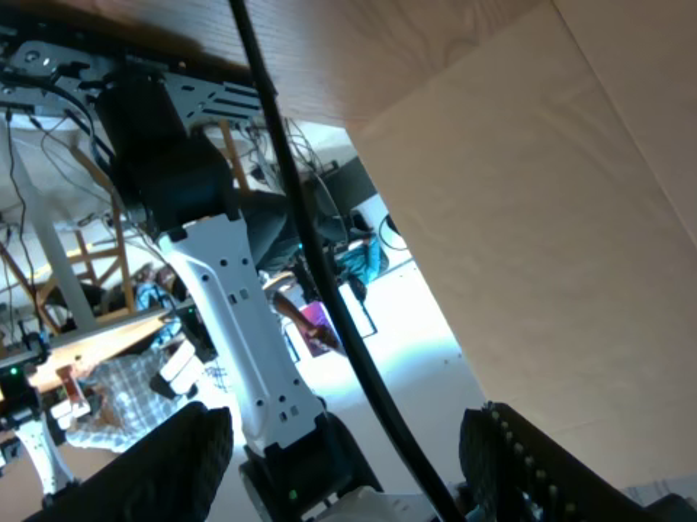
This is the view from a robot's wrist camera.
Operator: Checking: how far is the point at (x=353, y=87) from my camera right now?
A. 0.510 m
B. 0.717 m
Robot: B.
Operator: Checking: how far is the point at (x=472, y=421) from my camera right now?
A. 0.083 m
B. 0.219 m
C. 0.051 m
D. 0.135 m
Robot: A.
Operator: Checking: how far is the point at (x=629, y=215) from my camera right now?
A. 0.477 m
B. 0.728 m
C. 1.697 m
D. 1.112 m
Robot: B.
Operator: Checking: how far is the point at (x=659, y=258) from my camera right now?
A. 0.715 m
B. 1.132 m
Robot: A.
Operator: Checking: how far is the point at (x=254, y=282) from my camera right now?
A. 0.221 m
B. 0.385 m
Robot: B.
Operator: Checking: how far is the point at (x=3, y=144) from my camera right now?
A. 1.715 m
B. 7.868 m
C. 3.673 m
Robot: A.
